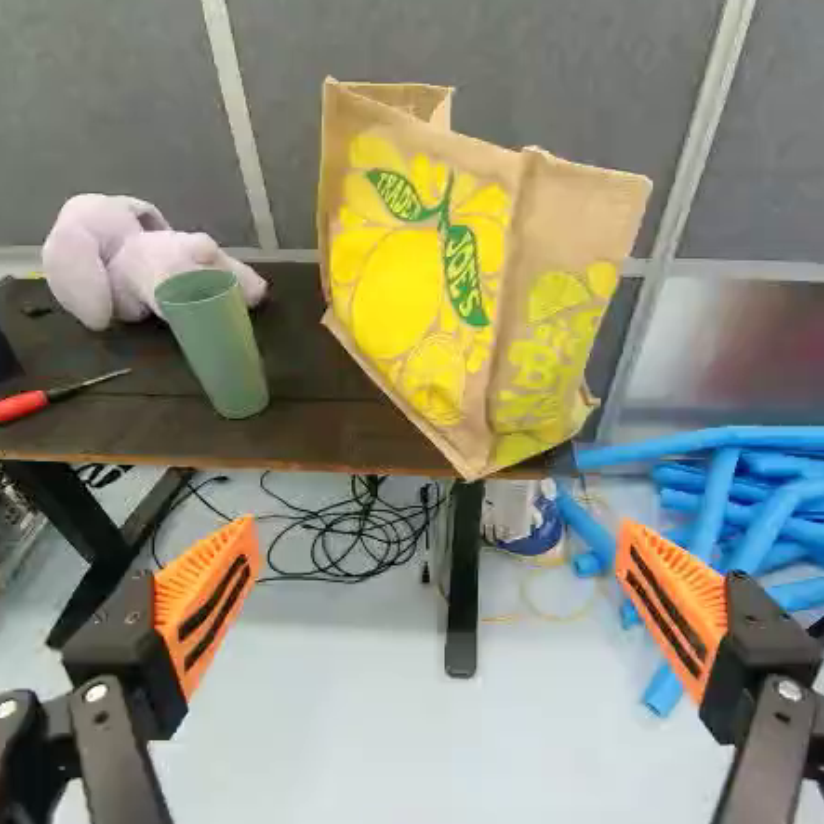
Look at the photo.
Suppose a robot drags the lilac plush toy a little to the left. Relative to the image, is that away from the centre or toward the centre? away from the centre
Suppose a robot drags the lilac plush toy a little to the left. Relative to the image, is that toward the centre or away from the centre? away from the centre
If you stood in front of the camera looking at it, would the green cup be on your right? yes
